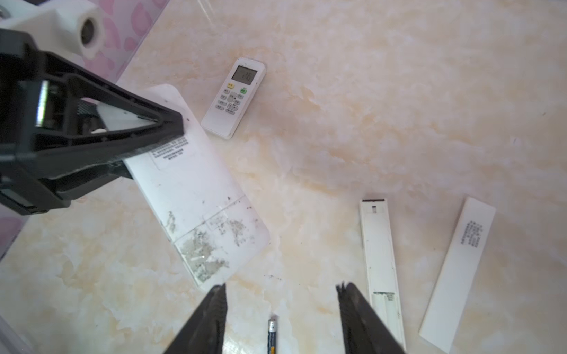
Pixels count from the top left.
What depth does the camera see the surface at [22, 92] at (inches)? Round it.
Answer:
5 in
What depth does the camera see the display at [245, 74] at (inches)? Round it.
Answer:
15 in
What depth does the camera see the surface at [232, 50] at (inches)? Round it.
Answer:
16 in
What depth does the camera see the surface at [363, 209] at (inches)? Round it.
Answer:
11 in
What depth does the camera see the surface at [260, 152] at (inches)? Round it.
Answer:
14 in
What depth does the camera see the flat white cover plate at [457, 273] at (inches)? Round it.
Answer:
10 in
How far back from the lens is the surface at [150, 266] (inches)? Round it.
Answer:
13 in
